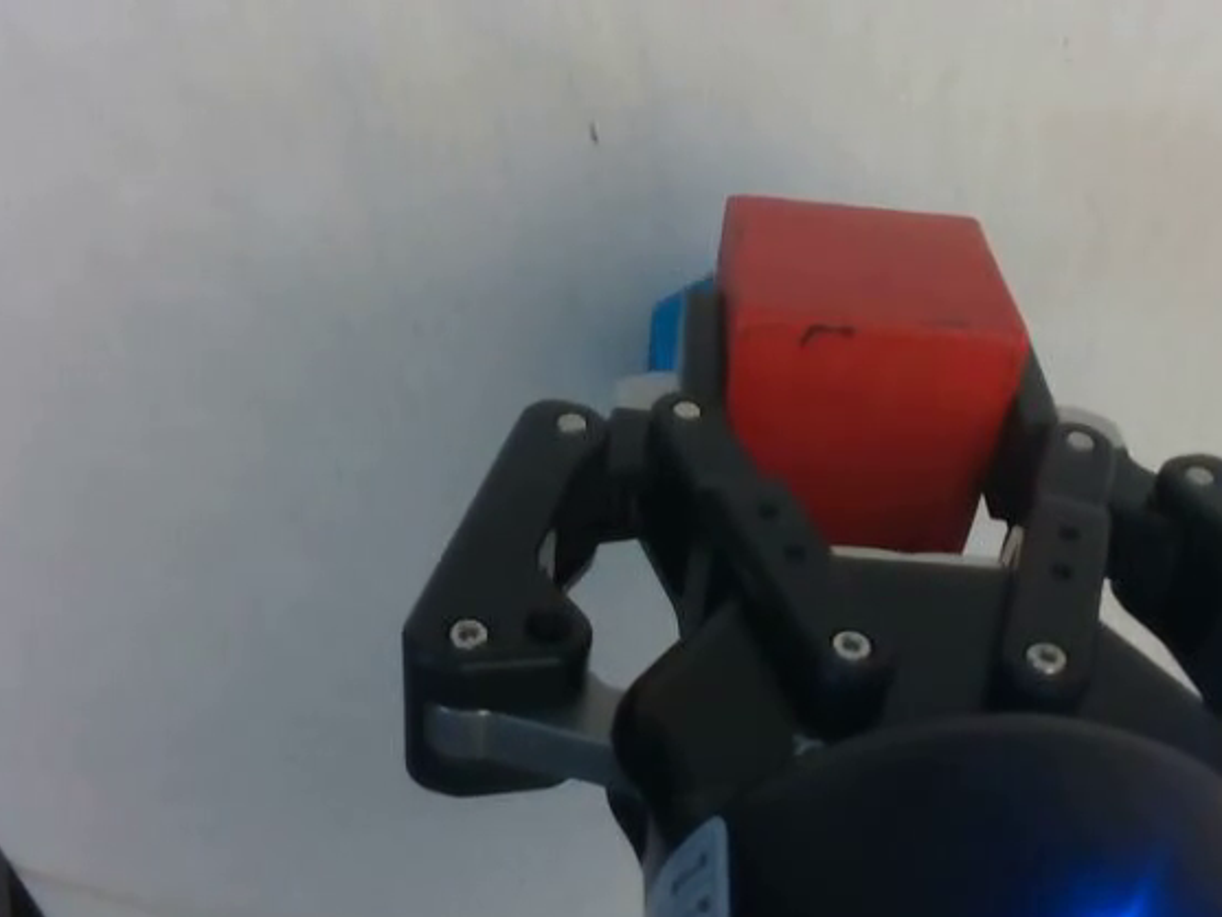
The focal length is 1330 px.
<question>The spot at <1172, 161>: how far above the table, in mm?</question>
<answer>0mm</answer>
